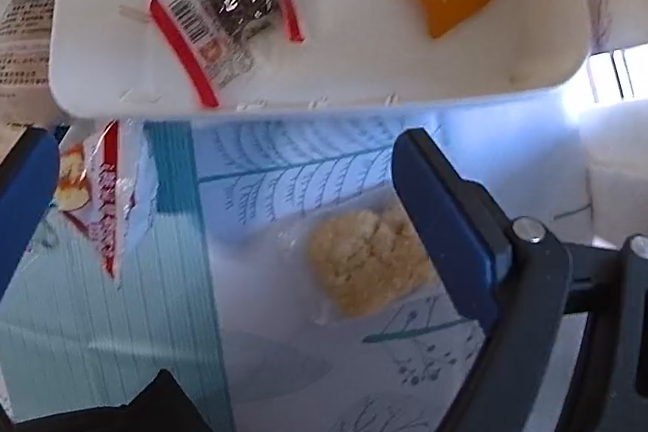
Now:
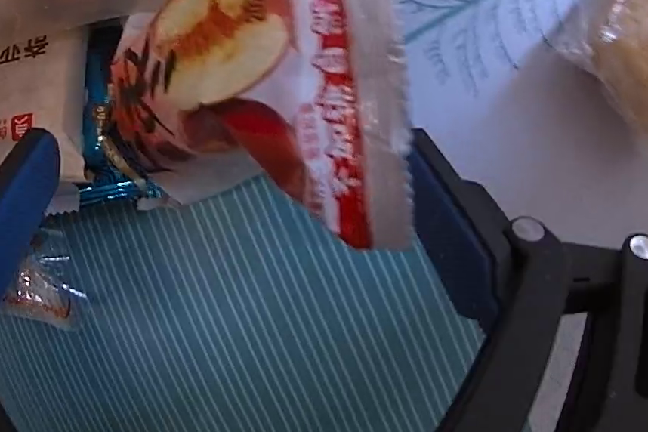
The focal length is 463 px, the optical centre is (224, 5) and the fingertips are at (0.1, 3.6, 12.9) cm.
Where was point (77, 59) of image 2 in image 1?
[46, 141]
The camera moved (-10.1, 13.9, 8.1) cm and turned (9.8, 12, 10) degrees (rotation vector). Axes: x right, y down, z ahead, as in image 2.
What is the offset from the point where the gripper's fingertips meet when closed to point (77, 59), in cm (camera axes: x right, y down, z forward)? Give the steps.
In image 1: (46, 141)
Lens distortion: too large to triangulate
Depth ≈ 15.2 cm
Right of the camera ≈ -5.0 cm
Down from the camera ≈ 1.9 cm
From the fingertips = (right, down, depth) − fingertips = (-5.0, 1.9, 15.2) − (0.1, 3.6, 12.9) = (-5.1, -1.7, 2.3) cm
Would the fingertips close on that exact spot? no
